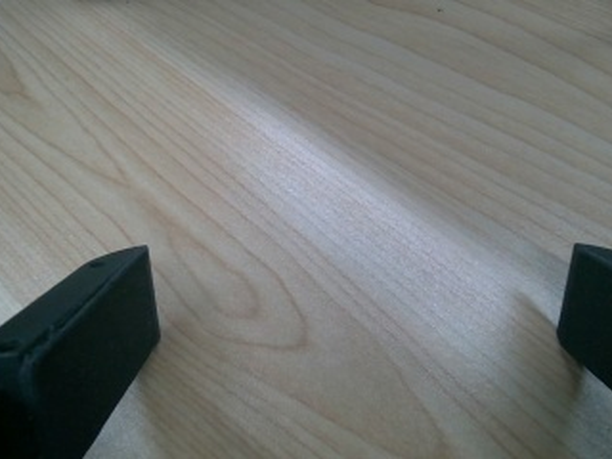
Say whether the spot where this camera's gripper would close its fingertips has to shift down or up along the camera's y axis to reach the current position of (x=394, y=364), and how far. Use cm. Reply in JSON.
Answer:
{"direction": "down", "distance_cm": 2.4}

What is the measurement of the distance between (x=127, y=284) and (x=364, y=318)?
0.054 m

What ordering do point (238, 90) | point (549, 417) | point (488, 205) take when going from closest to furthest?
point (549, 417)
point (488, 205)
point (238, 90)

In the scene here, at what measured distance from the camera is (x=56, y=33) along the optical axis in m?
0.146

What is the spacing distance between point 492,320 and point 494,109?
6.8 cm

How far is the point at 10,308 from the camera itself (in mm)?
101

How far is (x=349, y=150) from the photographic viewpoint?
0.122 meters

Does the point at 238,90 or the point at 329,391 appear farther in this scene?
the point at 238,90

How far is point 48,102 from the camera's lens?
0.131 metres

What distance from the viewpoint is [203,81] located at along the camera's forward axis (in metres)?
0.135

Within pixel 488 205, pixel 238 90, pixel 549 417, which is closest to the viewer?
pixel 549 417

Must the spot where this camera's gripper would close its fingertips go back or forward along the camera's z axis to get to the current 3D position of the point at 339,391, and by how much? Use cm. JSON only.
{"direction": "back", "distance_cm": 2.0}

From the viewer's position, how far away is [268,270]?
0.345ft

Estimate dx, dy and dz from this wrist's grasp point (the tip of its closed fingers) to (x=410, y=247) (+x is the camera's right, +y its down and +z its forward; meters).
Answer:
(0.015, -0.002, -0.005)

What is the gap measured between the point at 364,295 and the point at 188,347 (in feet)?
0.142

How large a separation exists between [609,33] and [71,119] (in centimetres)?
18.3

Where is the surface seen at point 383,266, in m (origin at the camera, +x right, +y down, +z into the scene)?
(0.020, 0.009, 0.105)

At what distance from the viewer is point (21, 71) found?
0.138m

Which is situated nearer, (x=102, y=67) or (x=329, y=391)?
(x=329, y=391)

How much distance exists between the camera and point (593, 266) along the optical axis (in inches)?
2.89

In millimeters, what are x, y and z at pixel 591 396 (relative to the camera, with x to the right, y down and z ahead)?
(64, 37, 90)

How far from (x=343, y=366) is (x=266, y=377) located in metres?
0.017

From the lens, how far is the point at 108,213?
113 millimetres

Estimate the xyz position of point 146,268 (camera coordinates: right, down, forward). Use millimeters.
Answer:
(-30, 7, 79)

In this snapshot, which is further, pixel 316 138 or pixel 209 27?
pixel 209 27

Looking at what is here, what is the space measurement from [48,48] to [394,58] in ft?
0.385

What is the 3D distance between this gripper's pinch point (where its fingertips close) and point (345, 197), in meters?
0.015
